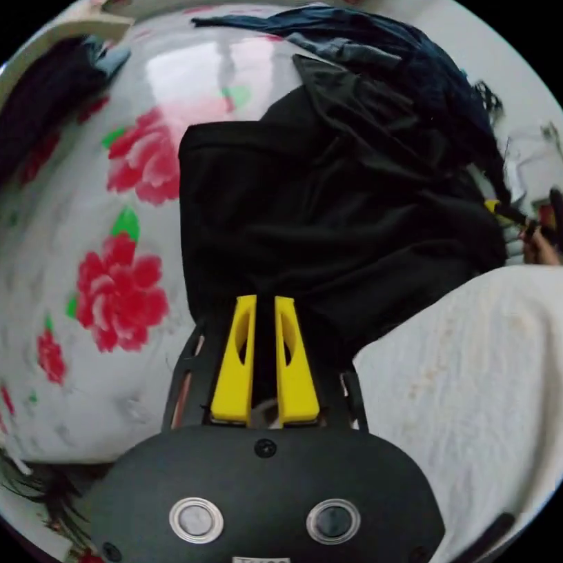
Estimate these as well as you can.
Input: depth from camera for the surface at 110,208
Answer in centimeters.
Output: Seen from the camera, the surface at 110,208 lies at a depth of 17.1 cm.
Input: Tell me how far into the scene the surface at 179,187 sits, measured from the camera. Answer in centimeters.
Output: The estimated depth of the surface at 179,187 from the camera is 19.0 cm.
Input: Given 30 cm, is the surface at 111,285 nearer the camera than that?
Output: Yes.
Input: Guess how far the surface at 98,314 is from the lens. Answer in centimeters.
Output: The distance between the lens and the surface at 98,314 is 16.0 cm.
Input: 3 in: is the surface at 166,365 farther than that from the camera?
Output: Yes.
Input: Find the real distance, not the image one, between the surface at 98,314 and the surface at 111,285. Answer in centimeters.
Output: A straight line from the surface at 98,314 to the surface at 111,285 would be 3.9 cm long.
